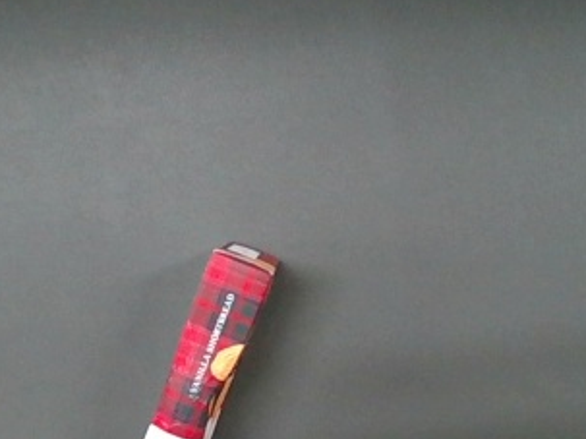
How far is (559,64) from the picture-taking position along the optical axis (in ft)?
1.81

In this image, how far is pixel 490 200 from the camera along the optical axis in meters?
0.55

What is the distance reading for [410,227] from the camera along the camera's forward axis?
55.3cm

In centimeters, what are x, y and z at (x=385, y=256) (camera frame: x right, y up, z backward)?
(6.7, -2.8, -55.3)

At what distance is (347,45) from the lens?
0.55m

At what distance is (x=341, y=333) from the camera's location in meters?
0.55

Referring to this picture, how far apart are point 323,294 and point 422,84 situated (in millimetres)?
167

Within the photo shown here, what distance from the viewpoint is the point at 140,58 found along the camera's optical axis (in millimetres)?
552

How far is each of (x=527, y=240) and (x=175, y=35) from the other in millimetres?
294

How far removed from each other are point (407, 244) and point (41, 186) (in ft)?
0.89

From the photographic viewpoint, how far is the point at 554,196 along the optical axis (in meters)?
0.55

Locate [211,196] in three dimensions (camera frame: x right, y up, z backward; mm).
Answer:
(-60, 16, -552)

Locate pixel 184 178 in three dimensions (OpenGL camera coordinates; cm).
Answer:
(-8.0, 2.9, -55.2)

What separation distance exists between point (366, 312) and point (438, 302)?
0.05 m

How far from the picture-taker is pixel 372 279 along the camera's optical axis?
21.76 inches

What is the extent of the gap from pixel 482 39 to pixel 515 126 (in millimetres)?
66

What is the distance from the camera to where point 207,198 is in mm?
552

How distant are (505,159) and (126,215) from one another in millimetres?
278
